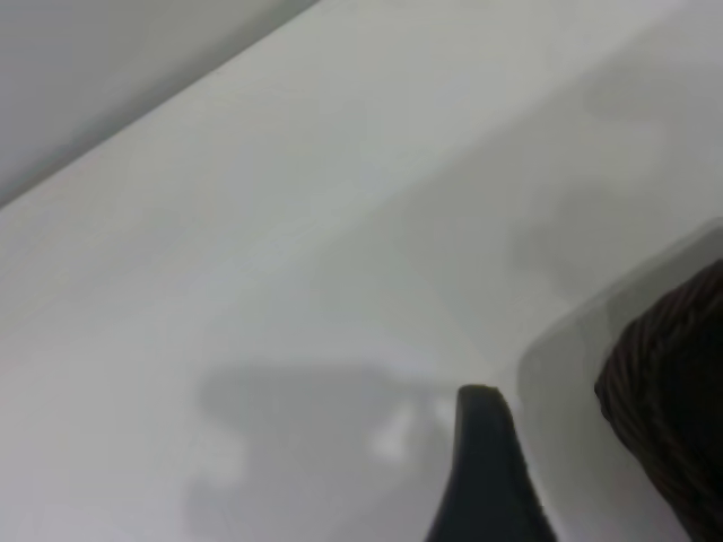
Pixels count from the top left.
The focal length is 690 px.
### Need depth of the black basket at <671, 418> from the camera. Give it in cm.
Approximately 33.2 cm

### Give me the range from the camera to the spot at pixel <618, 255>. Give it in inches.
Approximately 15.3 in

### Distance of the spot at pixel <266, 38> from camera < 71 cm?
Yes

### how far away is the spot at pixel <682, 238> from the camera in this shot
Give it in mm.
Approximately 392 mm

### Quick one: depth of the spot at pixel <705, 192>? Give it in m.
Approximately 0.397 m

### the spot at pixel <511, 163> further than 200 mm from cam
Yes

